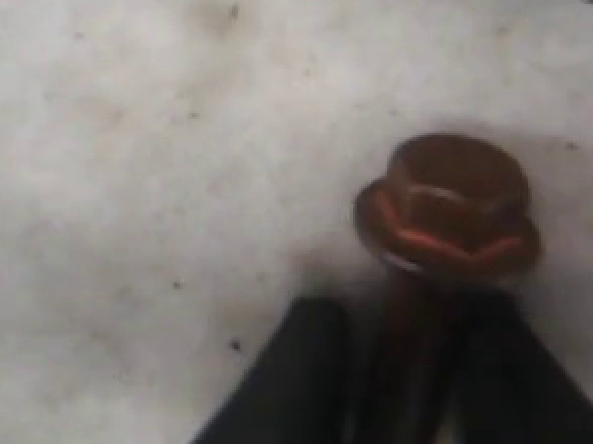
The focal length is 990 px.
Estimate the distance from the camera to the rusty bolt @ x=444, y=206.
0.101 metres
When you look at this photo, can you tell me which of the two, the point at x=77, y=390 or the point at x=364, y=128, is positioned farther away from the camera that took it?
The point at x=77, y=390
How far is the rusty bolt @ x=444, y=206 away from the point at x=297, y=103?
0.022 metres
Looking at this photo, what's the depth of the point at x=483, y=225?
0.101 metres
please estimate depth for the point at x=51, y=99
0.116 metres
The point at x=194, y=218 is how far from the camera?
0.120 metres
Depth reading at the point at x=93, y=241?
0.124 metres
